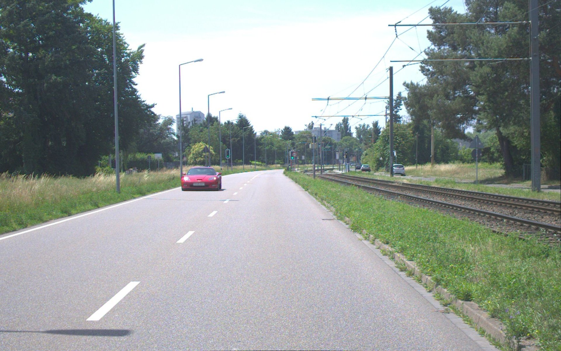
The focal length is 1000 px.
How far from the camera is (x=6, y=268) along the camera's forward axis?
14126mm

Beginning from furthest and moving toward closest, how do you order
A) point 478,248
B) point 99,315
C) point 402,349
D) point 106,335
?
point 478,248 > point 99,315 > point 106,335 > point 402,349

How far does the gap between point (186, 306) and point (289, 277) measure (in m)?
2.94

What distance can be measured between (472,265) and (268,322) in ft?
11.8

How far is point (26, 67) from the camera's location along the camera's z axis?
78.5m

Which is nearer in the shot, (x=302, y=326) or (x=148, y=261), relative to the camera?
(x=302, y=326)

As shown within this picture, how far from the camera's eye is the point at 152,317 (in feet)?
32.7

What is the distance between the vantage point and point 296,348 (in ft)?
27.2

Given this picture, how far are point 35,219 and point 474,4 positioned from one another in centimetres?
5891

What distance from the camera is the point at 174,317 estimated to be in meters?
9.82

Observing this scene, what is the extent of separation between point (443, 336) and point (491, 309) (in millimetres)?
855

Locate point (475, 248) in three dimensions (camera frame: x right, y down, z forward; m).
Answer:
(2.96, 1.14, 15.04)

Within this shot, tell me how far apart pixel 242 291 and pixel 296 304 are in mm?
1186

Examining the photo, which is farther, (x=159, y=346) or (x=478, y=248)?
(x=478, y=248)

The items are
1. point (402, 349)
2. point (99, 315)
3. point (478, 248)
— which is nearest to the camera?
point (402, 349)

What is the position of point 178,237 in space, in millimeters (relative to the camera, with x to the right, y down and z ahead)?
(-1978, 1297, 19806)

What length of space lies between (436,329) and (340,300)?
6.58 ft

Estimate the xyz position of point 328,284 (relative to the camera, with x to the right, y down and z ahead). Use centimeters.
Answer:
(63, 140, 1248)

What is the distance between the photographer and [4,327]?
926 centimetres

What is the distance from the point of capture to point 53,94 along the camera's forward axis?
79.1 m

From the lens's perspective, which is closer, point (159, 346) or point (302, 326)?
point (159, 346)

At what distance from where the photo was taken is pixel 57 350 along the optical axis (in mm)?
8158

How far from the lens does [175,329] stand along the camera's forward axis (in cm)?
907
